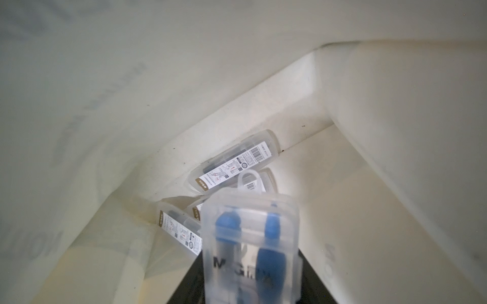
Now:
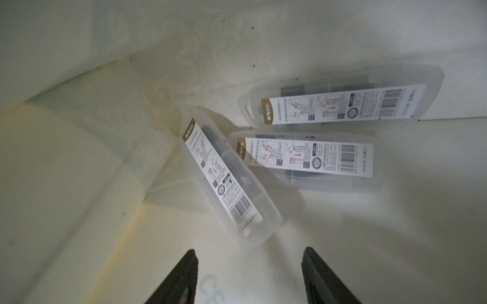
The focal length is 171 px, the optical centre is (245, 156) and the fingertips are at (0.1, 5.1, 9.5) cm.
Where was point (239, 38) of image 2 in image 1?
[169, 155]
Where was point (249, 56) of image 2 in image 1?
[179, 160]
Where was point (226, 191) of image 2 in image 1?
[193, 244]
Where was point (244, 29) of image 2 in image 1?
[170, 150]
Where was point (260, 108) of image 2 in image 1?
[197, 184]
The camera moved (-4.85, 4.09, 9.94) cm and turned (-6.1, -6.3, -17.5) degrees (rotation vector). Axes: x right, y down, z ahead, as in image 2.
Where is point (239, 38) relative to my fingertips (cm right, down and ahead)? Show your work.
Same point in image 1: (169, 155)
Lens distortion: small
Corrected for the turn = (169, 155) rotated by (6.1, 6.3, 17.5) degrees = (196, 118)
Parallax in y = 118 - 38 = 80 px
Pixels from centre = 118 - 156 = -38 px
Depth = (focal length · move down - pixels from centre · move ahead) / parallax = (171 · 4.09 - (-38) · 9.94) / 80 = (699.39 - (-377.72)) / 80 = 1077.11 / 80 = 13.5 cm
Right of the camera ≈ -0.4 cm
Down from the camera ≈ -8.8 cm
From the fingertips = (right, down, depth) - fingertips = (-0.4, -8.8, 13.5) - (0.1, 5.1, 9.5) = (-0.5, -13.9, 4.0) cm
Between the fingers? no
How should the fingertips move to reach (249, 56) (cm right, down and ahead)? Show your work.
Same point in image 1: (179, 160)
Lens distortion: small, but non-square pixels can throw off triangulation
Depth ≈ 14.4 cm
Right of the camera ≈ 0.4 cm
Down from the camera ≈ -7.9 cm
From the fingertips = (right, down, depth) - fingertips = (0.4, -7.9, 14.4) - (0.1, 5.1, 9.5) = (0.3, -13.0, 4.9) cm
Between the fingers? no
